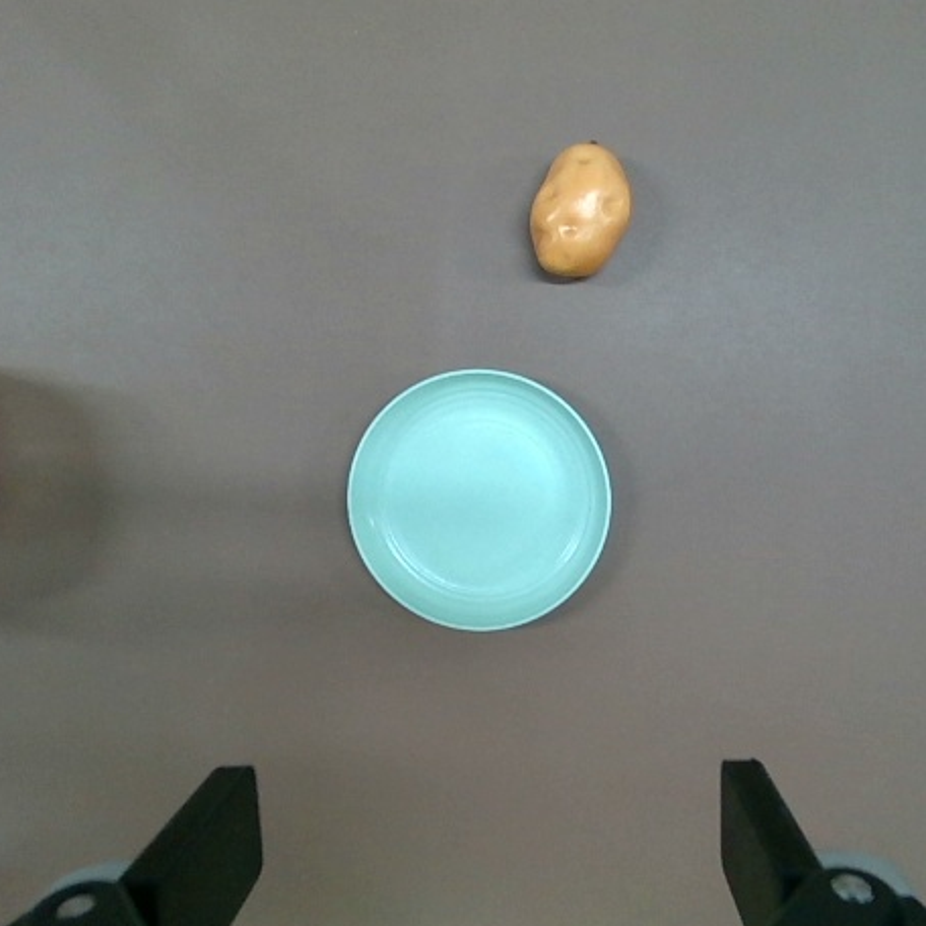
How much should the end effector move right or left, up or down, and forward or back to get to the orange potato?
3.0 cm to the right, 19.1 cm up and 40.2 cm forward

How far is the pale green plate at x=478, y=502 laterally from where the fingertips are?
4.5 cm to the left

How much reach is still needed along the approach axis to get level with the pale green plate?
44.6 cm

